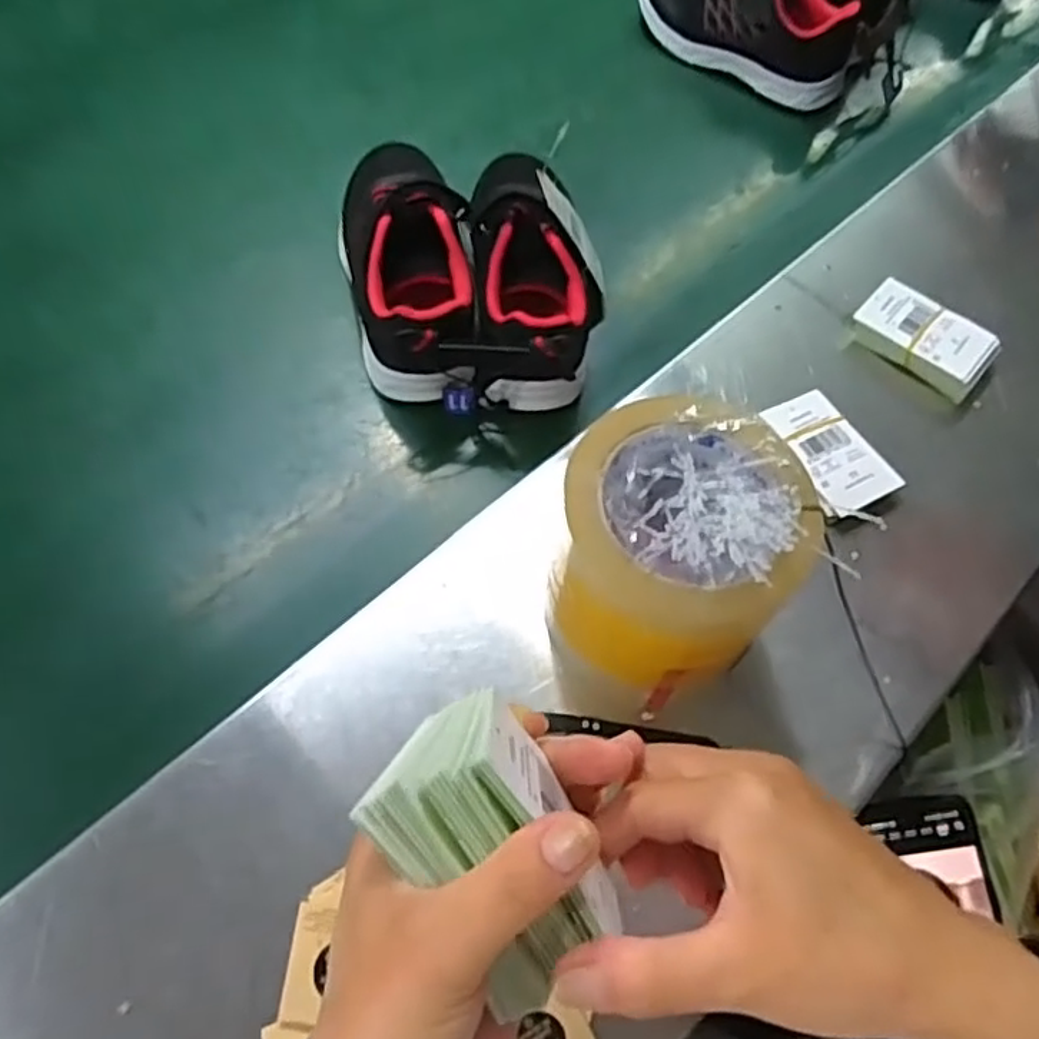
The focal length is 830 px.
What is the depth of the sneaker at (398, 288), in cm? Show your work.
Edge pixels: (394, 142), (420, 404)
True size across the view ≈ 16.4 cm
Size in pixels = sqrt((420 - 394)^2 + (404 - 142)^2) = 263 px
Depth = focal length * true size / size in pixels = 830 * 16.4 / 263 = 51.8 cm
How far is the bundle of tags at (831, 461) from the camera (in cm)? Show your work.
Edge pixels: (776, 405), (864, 517)
True size across the view ≈ 8.5 cm
Size in pixels = sqrt((864 - 776)^2 + (517 - 405)^2) = 142 px
Depth = focal length * true size / size in pixels = 830 * 8.5 / 142 = 49.7 cm
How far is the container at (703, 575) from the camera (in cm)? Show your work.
Edge pixels: (650, 396), (650, 718)
True size across the view ≈ 14.7 cm
Size in pixels = 718 - 396 = 322 px
Depth = focal length * true size / size in pixels = 830 * 14.7 / 322 = 37.9 cm
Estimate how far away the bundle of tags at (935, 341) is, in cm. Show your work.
Edge pixels: (866, 300), (983, 375)
True size across the view ≈ 9.0 cm
Size in pixels = sqrt((983 - 866)^2 + (375 - 300)^2) = 139 px
Depth = focal length * true size / size in pixels = 830 * 9.0 / 139 = 53.7 cm
